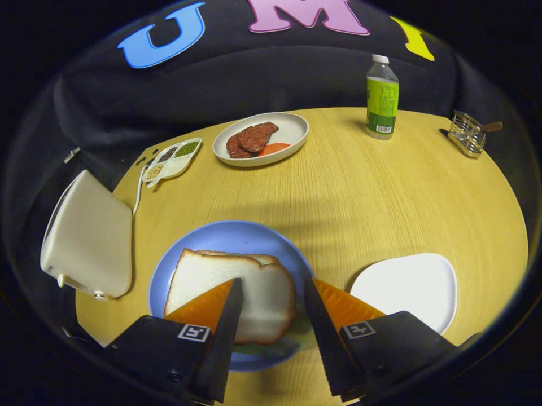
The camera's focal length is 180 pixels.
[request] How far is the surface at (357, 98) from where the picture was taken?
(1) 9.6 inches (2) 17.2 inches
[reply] (2) 17.2 inches
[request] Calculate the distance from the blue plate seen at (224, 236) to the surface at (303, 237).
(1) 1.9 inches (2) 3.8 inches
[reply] (2) 3.8 inches
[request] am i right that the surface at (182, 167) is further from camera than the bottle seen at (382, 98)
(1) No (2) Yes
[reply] (2) Yes
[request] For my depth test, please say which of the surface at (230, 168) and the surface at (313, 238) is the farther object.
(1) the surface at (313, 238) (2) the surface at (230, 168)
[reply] (2) the surface at (230, 168)
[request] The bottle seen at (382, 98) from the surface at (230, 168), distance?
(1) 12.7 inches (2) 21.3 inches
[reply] (1) 12.7 inches
